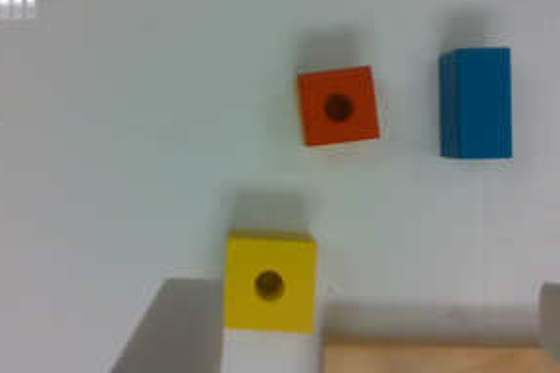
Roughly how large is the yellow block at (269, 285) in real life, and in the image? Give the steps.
Actual span ~ 5.3 cm
Edge pixels: (267, 330), (272, 231)
Apparent span = sqrt((272 - 267)**2 + (330 - 231)**2) = 99 px
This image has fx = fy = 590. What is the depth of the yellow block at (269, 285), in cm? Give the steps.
Depth = focal length * actual span / apparent span = 590 * 5.3 / 99 = 31.6 cm
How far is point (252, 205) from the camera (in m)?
0.351
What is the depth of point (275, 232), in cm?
34.4
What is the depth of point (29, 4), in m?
0.349
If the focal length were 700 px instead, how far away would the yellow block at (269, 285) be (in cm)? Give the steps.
Depth = focal length * actual span / apparent span = 700 * 5.3 / 99 = 37.5 cm
